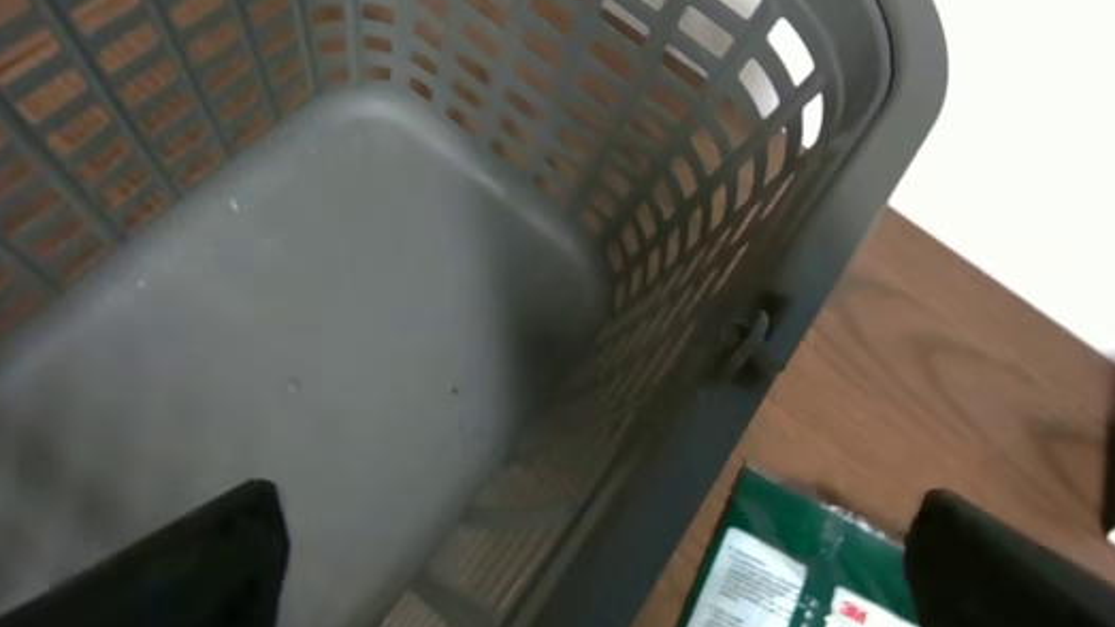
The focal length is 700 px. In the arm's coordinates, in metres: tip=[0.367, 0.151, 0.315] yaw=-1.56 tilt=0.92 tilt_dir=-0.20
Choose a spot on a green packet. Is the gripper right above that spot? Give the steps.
Green packet: pixel (800, 598)
Going straight down, the gripper lands at: (436, 578)
Offset right in the picture ≈ 0.207 m
Offset up in the picture ≈ -0.007 m
Picture right, in the arm's axes = (cos(yaw), sin(yaw)) = (cos(-1.56), sin(-1.56)) = (0.011, -1.000)
Picture up, in the arm's axes = (-sin(yaw), cos(yaw)) = (1.000, 0.011)
Move = offset right · picture right + offset up · picture up = 0.207 · (0.011, -1.000) + (-0.007) · (1.000, 0.011) = (-0.005, -0.207) m
Target = tip + move = (0.367, 0.151) + (-0.005, -0.207) = (0.362, -0.056) m
Distance to move = √((-0.005)² + (-0.207)²) = 0.207 m
Lined up (within 0.02 m)? 0.207 ≥ 0.02, so no
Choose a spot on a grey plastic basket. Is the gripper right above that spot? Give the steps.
Grey plastic basket: pixel (493, 135)
Going straight down, the gripper lands at: (436, 578)
Offset right in the picture ≈ 0.005 m
Offset up in the picture ≈ 0.257 m
Picture right, in the arm's axes = (cos(yaw), sin(yaw)) = (cos(-1.56), sin(-1.56)) = (0.011, -1.000)
Picture up, in the arm's axes = (-sin(yaw), cos(yaw)) = (1.000, 0.011)
Move = offset right · picture right + offset up · picture up = 0.005 · (0.011, -1.000) + 0.257 · (1.000, 0.011) = (0.257, -0.002) m
Target = tip + move = (0.367, 0.151) + (0.257, -0.002) = (0.624, 0.149) m
Distance to move = √(0.257² + (-0.002)²) = 0.257 m
Lined up (within 0.02 m)? 0.257 ≥ 0.02, so no
